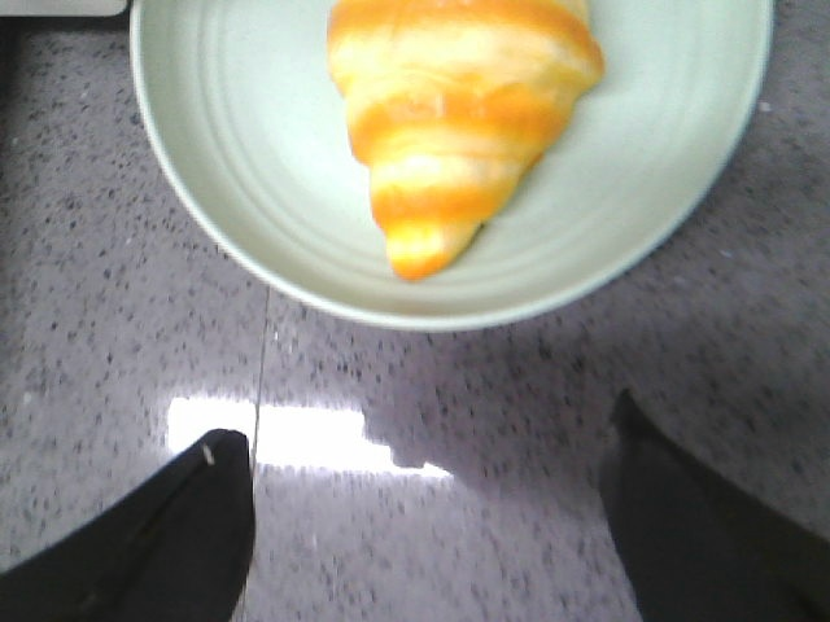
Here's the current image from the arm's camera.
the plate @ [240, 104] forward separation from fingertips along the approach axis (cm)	13.7
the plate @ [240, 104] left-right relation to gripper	left
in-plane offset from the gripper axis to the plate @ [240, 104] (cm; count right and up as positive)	[-6.4, 5.5]
